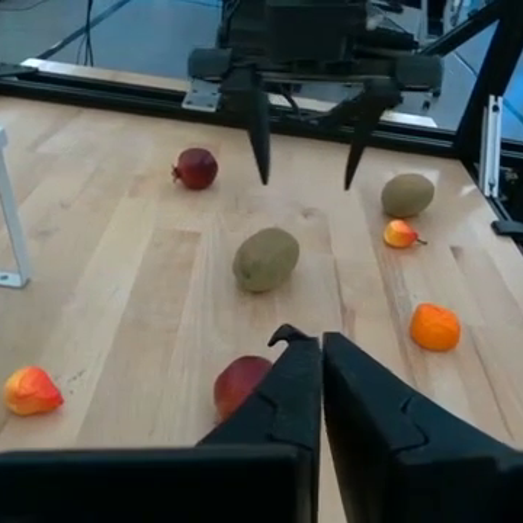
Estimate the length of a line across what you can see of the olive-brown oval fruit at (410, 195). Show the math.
True size ≈ 6.3 cm
Edge pixels: (381, 195), (433, 195)
Size in pixels = 433 − 381 = 52 px
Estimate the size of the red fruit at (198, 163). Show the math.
True size ≈ 4.7 cm
Edge pixels: (187, 186), (205, 149)
Size in pixels = √((205 − 187)² + (186 − 149)²) = 41 px
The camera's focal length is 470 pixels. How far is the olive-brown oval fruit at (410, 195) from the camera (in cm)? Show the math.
Distance = focal length × true size ÷ size in pixels = 470 × 6.3 ÷ 52 = 56.9 cm
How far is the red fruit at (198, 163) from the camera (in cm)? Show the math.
Distance = focal length × true size ÷ size in pixels = 470 × 4.7 ÷ 41 = 53.9 cm
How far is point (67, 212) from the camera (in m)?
0.486
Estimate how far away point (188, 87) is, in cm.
79.7
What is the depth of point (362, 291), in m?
0.457
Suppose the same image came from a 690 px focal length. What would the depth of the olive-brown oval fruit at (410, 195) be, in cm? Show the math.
Distance = focal length × true size ÷ size in pixels = 690 × 6.3 ÷ 52 = 83.6 cm
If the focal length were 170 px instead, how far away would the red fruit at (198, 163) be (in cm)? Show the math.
Distance = focal length × true size ÷ size in pixels = 170 × 4.7 ÷ 41 = 19.5 cm
